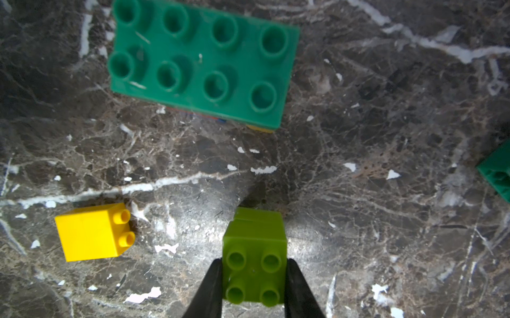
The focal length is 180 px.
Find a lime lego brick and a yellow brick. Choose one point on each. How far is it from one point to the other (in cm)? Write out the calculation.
Lime lego brick: at (254, 236), depth ≈ 8.7 cm
Yellow brick: at (94, 232), depth ≈ 12.0 cm
Gap in the image plane ≈ 10.8 cm
Depth gap = 12.0 − 8.7 = 3.3 cm
Total distance = √(gap in the image plane² + depth gap²) = √(10.8² + 3.3²) = 11.3 cm
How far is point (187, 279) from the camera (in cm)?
13.9
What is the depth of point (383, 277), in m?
0.130
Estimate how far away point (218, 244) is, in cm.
13.4
